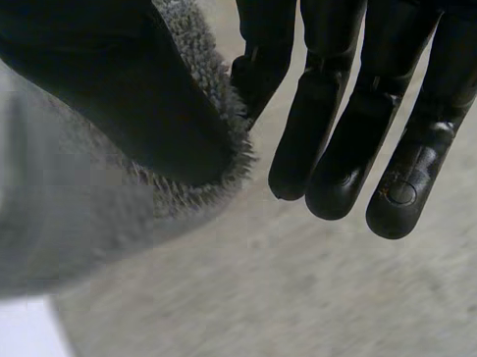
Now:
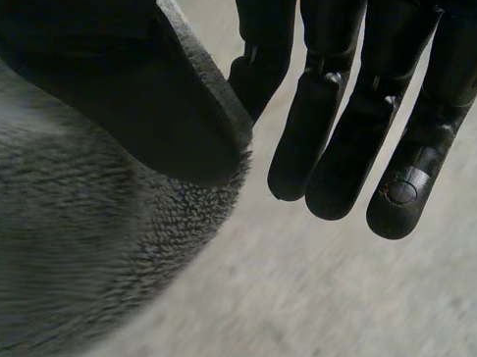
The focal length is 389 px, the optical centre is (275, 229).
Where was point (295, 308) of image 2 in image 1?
[455, 264]
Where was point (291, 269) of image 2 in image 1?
[455, 226]
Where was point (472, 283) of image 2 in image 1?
out of view
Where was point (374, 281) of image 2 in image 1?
out of view
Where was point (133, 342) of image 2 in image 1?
[302, 271]
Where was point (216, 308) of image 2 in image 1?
[377, 252]
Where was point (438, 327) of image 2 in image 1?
out of view
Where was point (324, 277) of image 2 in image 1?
out of view
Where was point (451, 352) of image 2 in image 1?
out of view
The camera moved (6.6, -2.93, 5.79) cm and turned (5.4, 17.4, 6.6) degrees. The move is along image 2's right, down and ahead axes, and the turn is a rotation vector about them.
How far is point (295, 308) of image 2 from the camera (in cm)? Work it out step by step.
In image 1: (455, 264)
Lens distortion: small
Corrected for the turn = (455, 264) rotated by (-5.4, -17.4, -6.6) degrees = (332, 284)
Disparity in x = 332 - 295 = 37 px
Pixels from centre = 332 - 275 = 57 px
Depth = (focal length * move right - pixels from centre * move ahead) / disparity = (389 * 6.6 - 57 * 5.79) / 37 = (2567.4 - 330.03) / 37 = 2237.37 / 37 = 60.5 cm
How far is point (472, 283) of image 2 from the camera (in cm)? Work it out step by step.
In image 1: out of view, so can't triangulate
Depth ≈ 66.0 cm
